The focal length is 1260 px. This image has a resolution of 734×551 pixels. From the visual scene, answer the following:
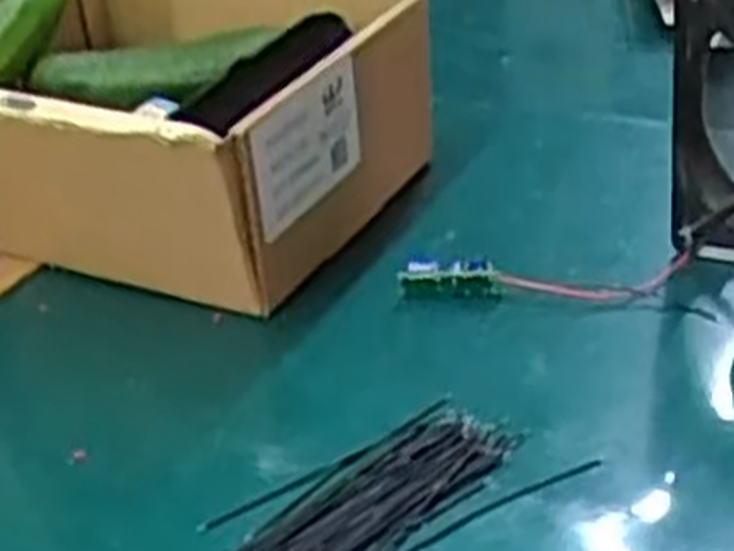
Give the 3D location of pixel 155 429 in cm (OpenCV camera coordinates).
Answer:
(-7.7, 5.6, 46.7)

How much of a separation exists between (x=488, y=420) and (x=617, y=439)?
0.046 metres

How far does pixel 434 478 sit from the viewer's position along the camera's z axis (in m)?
0.418

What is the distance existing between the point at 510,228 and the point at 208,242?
0.142 meters

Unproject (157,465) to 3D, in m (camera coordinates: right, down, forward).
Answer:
(-0.073, 0.067, 0.448)

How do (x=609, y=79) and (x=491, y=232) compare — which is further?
(x=609, y=79)

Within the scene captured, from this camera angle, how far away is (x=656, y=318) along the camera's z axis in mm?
490

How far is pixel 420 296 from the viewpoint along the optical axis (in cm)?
52.2

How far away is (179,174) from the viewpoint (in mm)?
498

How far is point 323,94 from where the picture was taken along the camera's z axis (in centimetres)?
52.3

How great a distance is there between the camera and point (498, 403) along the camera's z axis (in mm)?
447

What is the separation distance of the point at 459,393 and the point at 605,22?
386 millimetres

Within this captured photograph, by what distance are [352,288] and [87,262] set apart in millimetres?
116

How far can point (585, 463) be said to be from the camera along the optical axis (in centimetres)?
42.0

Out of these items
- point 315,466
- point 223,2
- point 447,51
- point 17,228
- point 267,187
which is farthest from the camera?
point 447,51

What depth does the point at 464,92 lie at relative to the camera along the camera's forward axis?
2.298 feet

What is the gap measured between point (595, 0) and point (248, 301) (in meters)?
0.404

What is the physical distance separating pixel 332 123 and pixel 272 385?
0.382 ft

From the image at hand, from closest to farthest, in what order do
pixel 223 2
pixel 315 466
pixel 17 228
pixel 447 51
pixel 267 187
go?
pixel 315 466, pixel 267 187, pixel 17 228, pixel 223 2, pixel 447 51

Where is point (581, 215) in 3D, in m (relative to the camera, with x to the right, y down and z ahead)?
(0.097, -0.027, 0.565)

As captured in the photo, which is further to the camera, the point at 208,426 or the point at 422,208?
the point at 422,208

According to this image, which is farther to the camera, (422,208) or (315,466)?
(422,208)

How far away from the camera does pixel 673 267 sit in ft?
1.690
